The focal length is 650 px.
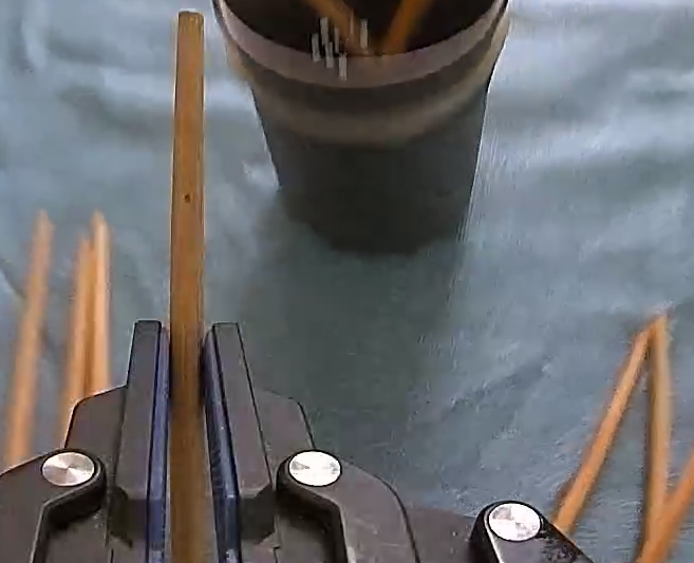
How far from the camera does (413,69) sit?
0.472 ft

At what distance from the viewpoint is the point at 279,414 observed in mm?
99

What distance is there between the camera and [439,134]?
0.17 m

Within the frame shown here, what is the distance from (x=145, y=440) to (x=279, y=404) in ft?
0.07

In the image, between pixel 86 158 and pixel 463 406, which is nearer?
pixel 463 406

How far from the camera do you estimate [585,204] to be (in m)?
0.23

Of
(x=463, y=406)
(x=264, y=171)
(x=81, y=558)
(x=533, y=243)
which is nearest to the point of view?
(x=81, y=558)

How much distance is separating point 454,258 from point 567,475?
0.09m

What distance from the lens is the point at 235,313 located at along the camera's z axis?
0.22 m

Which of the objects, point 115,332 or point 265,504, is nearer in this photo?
point 265,504

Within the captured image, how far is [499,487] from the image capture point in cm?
19.2

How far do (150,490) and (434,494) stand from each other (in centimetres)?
13.1

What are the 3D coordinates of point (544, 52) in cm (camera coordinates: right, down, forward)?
(9.0, -9.4, 26.3)

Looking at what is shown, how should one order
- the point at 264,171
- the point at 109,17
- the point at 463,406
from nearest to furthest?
the point at 463,406
the point at 264,171
the point at 109,17

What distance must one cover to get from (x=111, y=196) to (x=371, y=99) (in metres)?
0.14

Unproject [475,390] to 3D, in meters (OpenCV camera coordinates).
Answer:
(0.043, 0.035, 0.206)

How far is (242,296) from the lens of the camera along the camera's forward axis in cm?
22.7

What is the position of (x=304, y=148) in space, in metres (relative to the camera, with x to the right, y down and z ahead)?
(-0.011, -0.037, 0.177)

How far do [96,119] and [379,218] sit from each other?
0.15 m

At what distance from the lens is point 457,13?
0.586 ft

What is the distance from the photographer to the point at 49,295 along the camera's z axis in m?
0.23

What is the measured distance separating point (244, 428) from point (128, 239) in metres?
0.17

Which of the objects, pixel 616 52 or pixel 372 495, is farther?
pixel 616 52
